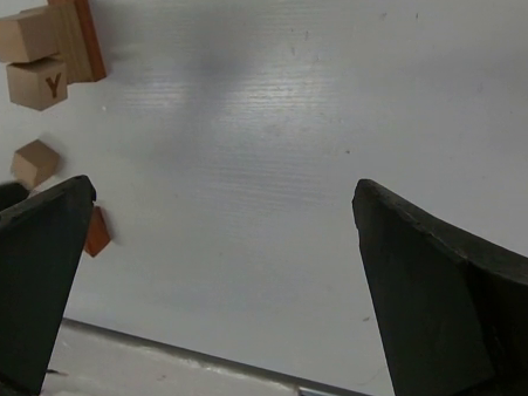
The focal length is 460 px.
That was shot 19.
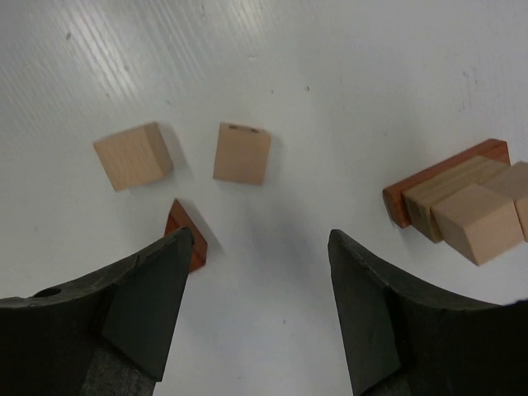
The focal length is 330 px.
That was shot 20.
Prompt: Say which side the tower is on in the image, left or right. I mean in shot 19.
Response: left

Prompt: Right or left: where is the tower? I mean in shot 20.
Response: right

